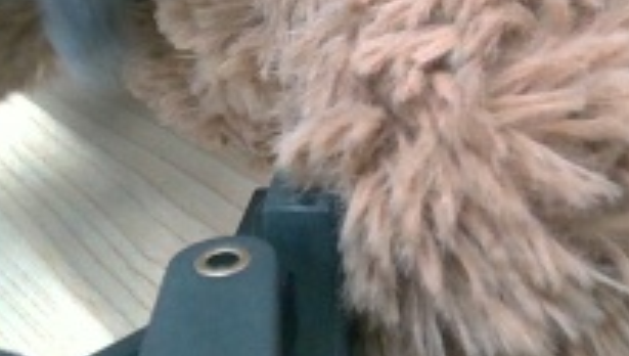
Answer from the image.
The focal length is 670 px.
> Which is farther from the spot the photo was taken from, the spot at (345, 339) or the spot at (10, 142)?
the spot at (10, 142)
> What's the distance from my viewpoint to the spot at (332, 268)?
approximately 0.08 metres
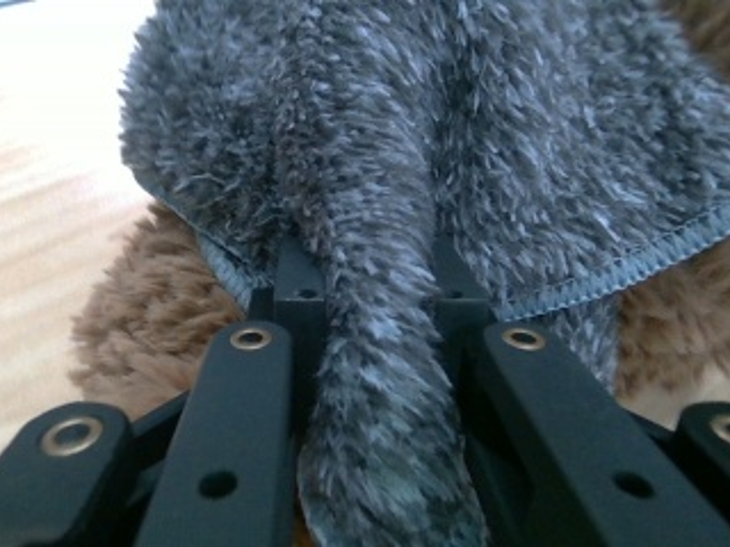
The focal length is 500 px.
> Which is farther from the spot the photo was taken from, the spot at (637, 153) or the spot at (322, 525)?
the spot at (637, 153)
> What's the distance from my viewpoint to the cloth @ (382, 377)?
approximately 0.08 metres
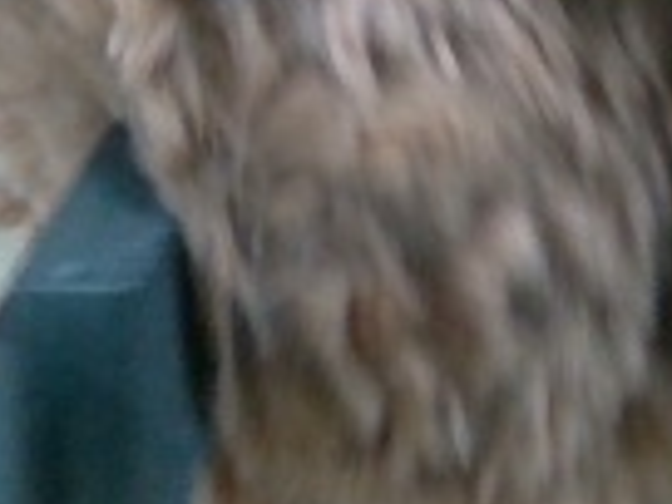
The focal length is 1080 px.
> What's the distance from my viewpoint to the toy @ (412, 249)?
approximately 0.08 metres
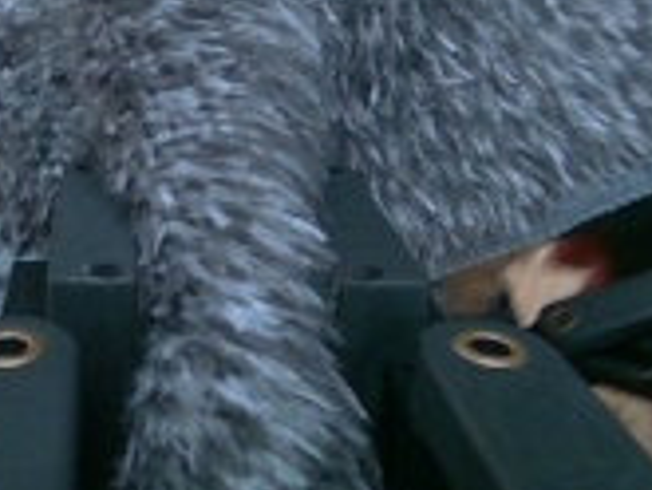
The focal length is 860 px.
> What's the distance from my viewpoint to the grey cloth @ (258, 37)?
approximately 0.10 metres
